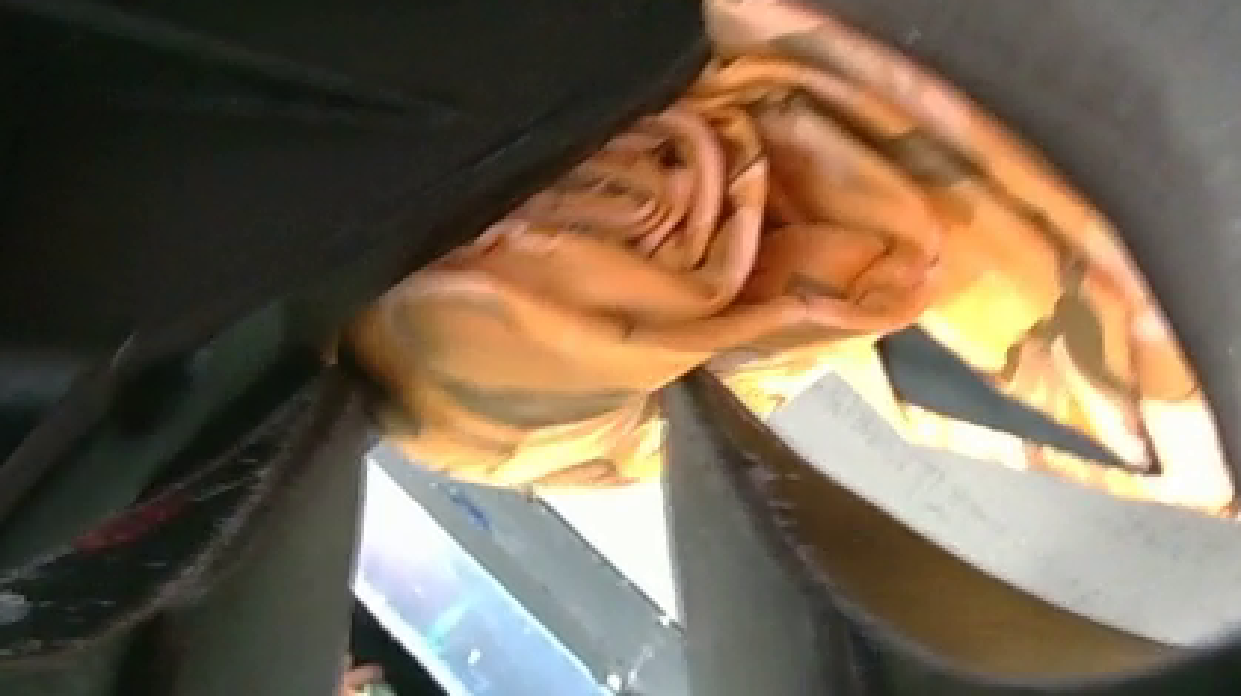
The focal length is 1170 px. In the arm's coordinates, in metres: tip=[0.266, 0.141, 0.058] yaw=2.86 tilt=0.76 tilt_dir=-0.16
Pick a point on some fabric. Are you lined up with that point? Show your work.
Fabric: at (824, 199)
Spot straight below the gripper: (515, 389)
Offset right in the image ≈ 0.017 m
Offset up in the image ≈ 0.024 m
Image right, in the arm's axes = (cos(yaw), sin(yaw)) = (cos(2.86), sin(2.86)) = (-0.961, 0.278)
Image up, in the arm's axes = (-sin(yaw), cos(yaw)) = (-0.278, -0.961)
Move = offset right · image right + offset up · image up = 0.017 · (-0.961, 0.278) + 0.024 · (-0.278, -0.961) = (-0.023, -0.018) m
Goal = tip + move = (0.266, 0.141) + (-0.023, -0.018) = (0.243, 0.123) m
Distance to move = √((-0.023)² + (-0.018)²) = 0.029 m
Lined up (within 0.02 m)? 0.029 ≥ 0.02, so no
